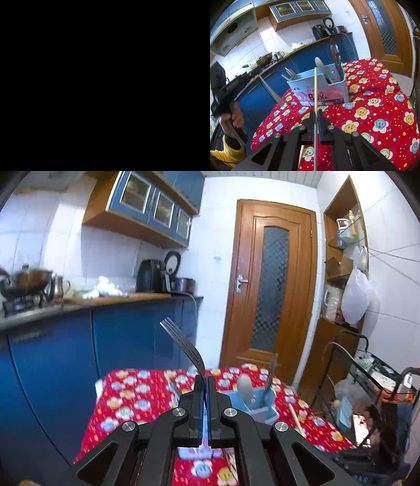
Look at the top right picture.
point 307,112 or point 285,41 farther away = Point 285,41
the white spoon at 321,66 camera distance = 23.8 cm
estimated 3D distance, the white spoon at 321,66 to point 382,82 = 21.9 cm
nearer item, point 305,41 vs point 255,85 = Point 255,85
